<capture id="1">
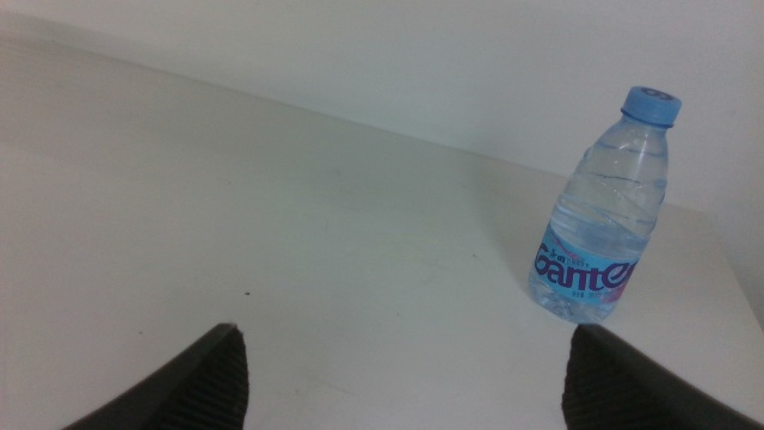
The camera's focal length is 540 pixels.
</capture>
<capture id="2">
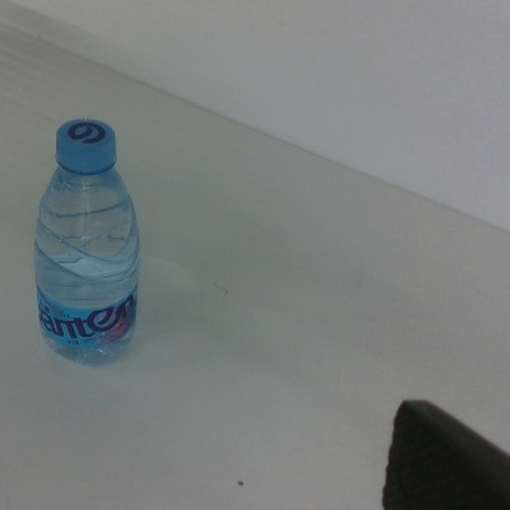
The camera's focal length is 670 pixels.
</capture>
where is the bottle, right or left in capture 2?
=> left
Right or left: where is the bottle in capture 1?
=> right
